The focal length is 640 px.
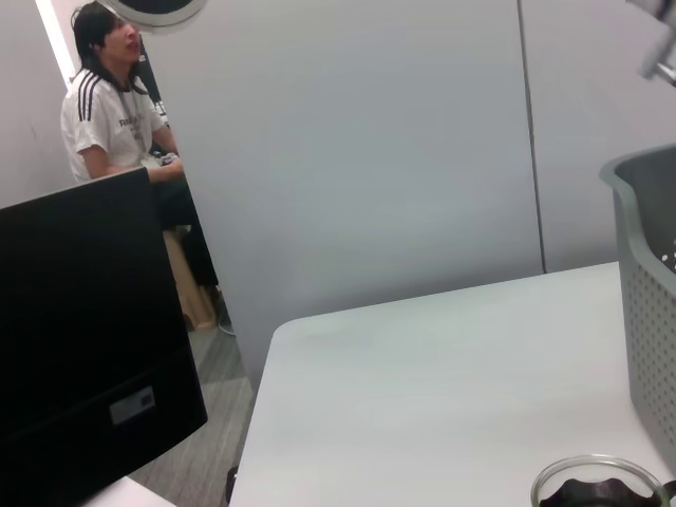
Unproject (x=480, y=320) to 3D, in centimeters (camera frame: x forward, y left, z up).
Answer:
(66.4, -14.0, -6.6)

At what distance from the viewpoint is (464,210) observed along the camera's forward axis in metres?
0.736

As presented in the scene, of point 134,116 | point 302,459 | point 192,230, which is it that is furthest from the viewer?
point 192,230

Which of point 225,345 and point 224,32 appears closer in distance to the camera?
point 224,32

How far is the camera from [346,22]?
657 mm

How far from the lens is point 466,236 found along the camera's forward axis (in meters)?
0.748

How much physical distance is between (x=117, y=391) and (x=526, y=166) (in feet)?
1.670

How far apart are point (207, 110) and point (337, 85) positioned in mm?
144

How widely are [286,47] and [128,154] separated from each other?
160.2 cm

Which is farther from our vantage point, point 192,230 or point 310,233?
point 192,230

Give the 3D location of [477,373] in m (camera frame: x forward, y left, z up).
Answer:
(0.578, -0.120, -0.105)

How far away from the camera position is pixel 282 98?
2.264ft

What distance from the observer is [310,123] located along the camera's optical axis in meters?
0.700

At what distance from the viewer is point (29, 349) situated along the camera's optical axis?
608 millimetres

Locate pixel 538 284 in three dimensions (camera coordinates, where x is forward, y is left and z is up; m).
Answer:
(0.711, -0.213, -0.031)

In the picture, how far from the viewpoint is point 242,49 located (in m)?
0.670

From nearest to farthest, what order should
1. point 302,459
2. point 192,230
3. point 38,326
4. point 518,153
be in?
1. point 302,459
2. point 38,326
3. point 518,153
4. point 192,230

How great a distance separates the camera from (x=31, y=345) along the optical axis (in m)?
0.608

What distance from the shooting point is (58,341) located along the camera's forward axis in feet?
2.053

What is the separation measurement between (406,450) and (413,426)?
0.030 meters

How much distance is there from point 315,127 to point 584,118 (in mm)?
289

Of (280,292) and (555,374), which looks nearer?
(555,374)

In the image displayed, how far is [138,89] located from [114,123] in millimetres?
143
